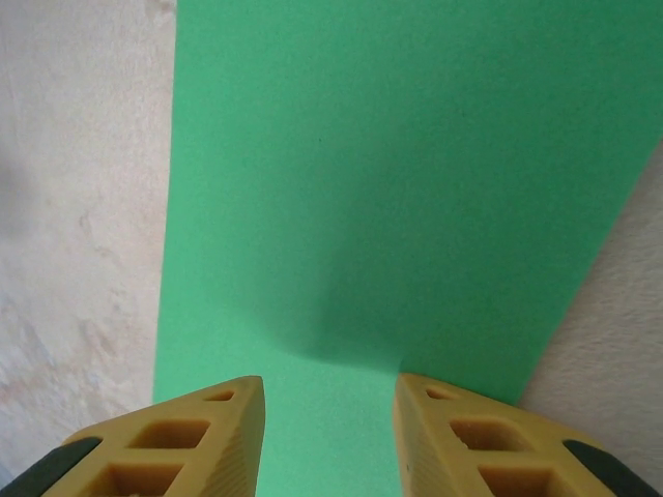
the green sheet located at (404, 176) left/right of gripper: Right.
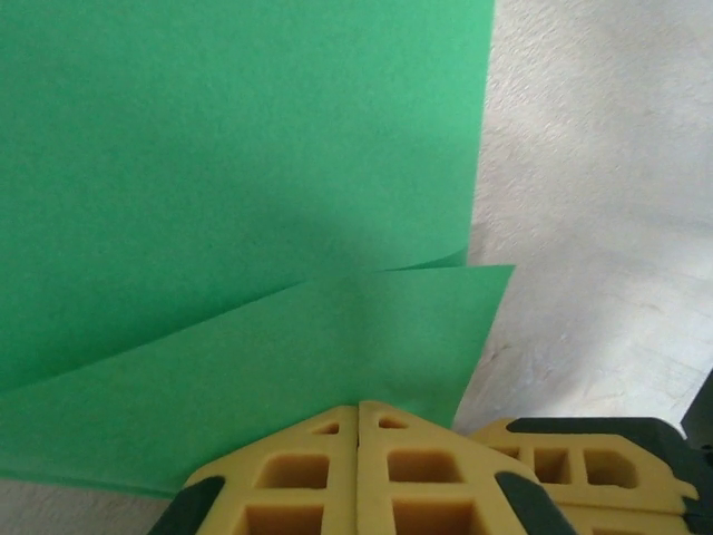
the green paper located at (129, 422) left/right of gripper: Left.
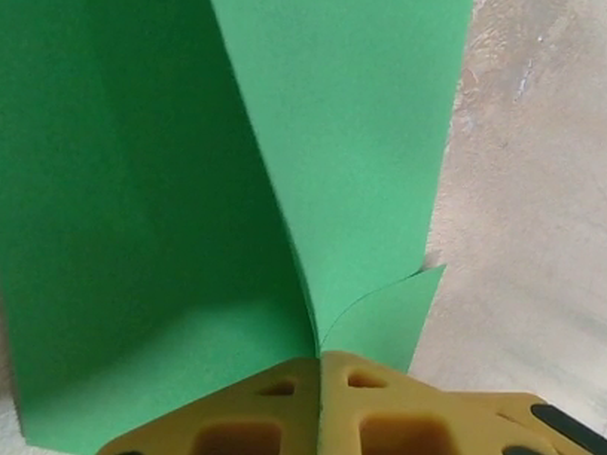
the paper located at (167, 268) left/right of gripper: Left.
